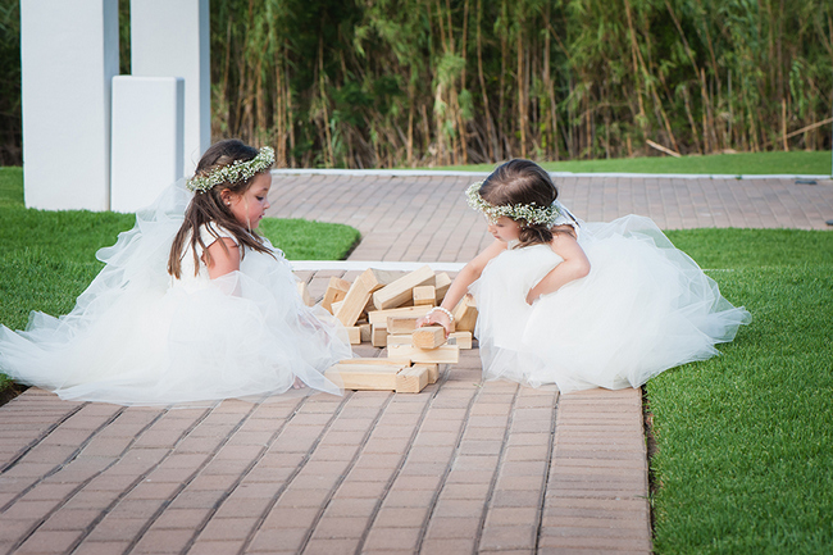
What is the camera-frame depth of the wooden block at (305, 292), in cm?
477.7
